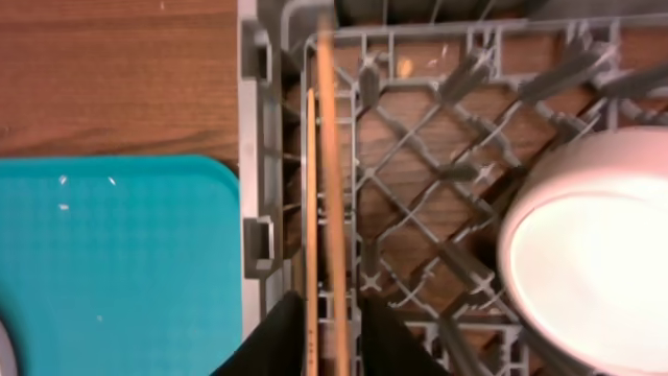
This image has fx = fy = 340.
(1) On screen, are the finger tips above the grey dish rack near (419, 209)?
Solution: No.
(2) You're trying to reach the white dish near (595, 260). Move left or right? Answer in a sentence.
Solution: The answer is right.
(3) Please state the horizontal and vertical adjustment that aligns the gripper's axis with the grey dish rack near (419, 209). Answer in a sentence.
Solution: Shift 6.3 cm to the right and 4.6 cm down.
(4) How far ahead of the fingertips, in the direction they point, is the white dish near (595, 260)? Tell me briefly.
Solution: About 4.8 cm, forward only.
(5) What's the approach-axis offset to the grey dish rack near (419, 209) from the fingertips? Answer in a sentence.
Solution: That'd be 14.6 cm.
